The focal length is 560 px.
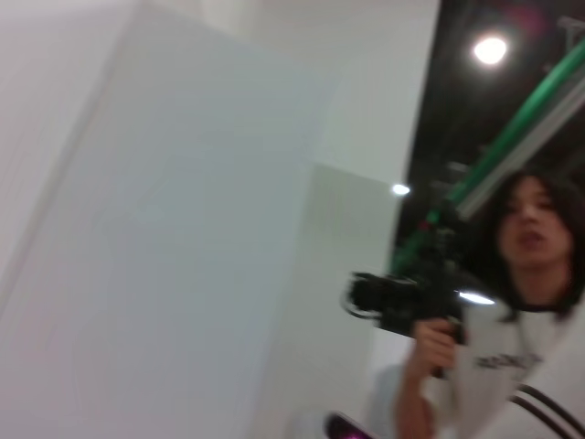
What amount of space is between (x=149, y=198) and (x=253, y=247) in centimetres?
19.2

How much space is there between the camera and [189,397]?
837 mm

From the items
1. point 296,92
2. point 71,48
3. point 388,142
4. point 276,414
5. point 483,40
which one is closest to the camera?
point 71,48

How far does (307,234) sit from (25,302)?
3.917 feet

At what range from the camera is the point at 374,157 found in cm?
210.2

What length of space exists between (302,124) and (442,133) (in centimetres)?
389.9

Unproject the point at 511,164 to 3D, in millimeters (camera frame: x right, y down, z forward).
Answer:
(1442, -372, 3600)

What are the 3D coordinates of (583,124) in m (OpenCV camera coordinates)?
(1.994, -0.654, 3.775)

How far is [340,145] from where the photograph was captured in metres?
2.092

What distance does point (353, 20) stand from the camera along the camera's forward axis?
231.5 cm

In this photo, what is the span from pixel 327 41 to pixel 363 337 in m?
1.189

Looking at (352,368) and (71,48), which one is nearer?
(71,48)

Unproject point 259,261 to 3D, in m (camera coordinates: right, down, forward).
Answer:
(-0.046, 0.065, 0.925)

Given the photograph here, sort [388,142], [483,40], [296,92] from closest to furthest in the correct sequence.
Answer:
[296,92], [388,142], [483,40]

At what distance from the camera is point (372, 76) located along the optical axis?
223.6 centimetres

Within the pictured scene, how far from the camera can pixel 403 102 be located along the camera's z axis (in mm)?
2214

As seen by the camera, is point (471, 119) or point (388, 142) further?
point (471, 119)

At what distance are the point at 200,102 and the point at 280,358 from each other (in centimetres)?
96.8

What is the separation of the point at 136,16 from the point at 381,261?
1.220 metres

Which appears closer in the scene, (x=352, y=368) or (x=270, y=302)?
(x=270, y=302)

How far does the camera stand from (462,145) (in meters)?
4.706

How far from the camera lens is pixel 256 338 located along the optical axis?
88.5cm

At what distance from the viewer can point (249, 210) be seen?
95.2cm
